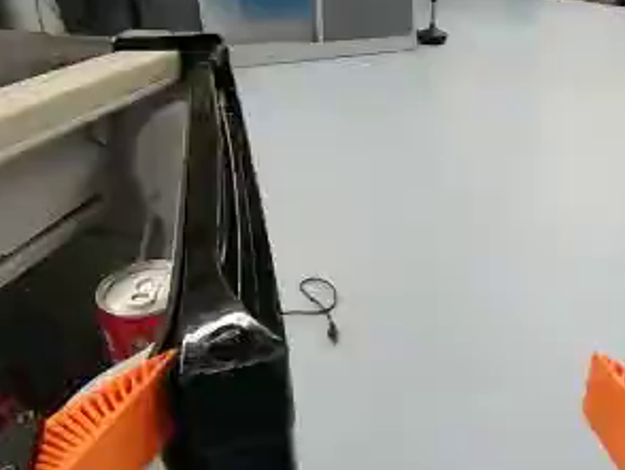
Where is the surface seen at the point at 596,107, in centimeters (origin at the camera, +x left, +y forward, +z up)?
(-176.8, 295.1, 79.6)

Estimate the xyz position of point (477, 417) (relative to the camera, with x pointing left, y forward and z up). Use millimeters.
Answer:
(-369, 1087, -413)

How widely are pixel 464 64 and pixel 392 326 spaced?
312.8cm

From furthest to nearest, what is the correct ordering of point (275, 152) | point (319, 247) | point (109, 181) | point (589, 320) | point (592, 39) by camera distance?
point (592, 39)
point (275, 152)
point (319, 247)
point (589, 320)
point (109, 181)

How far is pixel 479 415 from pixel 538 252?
2.531 feet

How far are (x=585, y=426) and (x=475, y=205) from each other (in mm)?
1055

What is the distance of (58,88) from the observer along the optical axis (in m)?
0.41

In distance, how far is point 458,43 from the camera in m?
4.55

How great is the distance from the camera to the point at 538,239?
1.71 meters

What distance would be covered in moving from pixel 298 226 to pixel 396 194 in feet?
1.51

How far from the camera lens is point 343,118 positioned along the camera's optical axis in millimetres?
2905

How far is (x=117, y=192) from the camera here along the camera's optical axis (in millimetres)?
606

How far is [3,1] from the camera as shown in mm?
3143

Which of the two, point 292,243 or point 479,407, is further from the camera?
point 292,243

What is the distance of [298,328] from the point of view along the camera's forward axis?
4.503ft

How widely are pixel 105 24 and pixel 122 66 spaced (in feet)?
10.67

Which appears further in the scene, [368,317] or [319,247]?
[319,247]

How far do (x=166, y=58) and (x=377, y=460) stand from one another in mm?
851

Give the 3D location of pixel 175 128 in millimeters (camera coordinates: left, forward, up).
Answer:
(140, 562, 110)

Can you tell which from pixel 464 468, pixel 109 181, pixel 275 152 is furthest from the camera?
pixel 275 152

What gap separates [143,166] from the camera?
0.61 meters

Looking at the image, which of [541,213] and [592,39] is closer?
[541,213]

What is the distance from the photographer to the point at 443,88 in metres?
3.34
